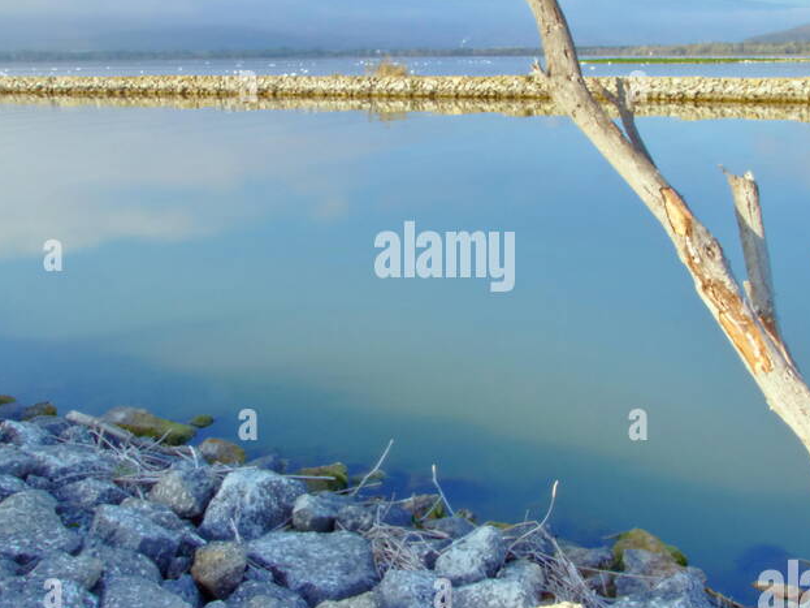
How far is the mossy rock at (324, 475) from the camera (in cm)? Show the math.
Opposite edges: (293, 475), (346, 467)
Real span: about 28.2 cm
Apparent span = sqrt((346 - 293)^2 + (475 - 467)^2) = 54 px
Focal length: about 950 px
Depth = focal length * real span / apparent span = 950 * 28.2 / 54 = 496.1 cm
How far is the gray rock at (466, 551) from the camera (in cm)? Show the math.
Opposite edges: (434, 573), (503, 533)
Real span: about 30.0 cm
Apparent span = sqrt((503 - 434)^2 + (573 - 533)^2) = 80 px
Depth = focal length * real span / apparent span = 950 * 30.0 / 80 = 356.2 cm
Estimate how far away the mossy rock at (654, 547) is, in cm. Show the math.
Opposite edges: (611, 551), (686, 556)
Real span: about 33.6 cm
Apparent span = sqrt((686 - 611)^2 + (556 - 551)^2) = 75 px
Depth = focal length * real span / apparent span = 950 * 33.6 / 75 = 425.6 cm
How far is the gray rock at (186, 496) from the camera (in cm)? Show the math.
Opposite edges: (210, 465), (182, 518)
Real span: about 26.3 cm
Apparent span = sqrt((210 - 182)^2 + (518 - 465)^2) = 60 px
Depth = focal length * real span / apparent span = 950 * 26.3 / 60 = 416.4 cm
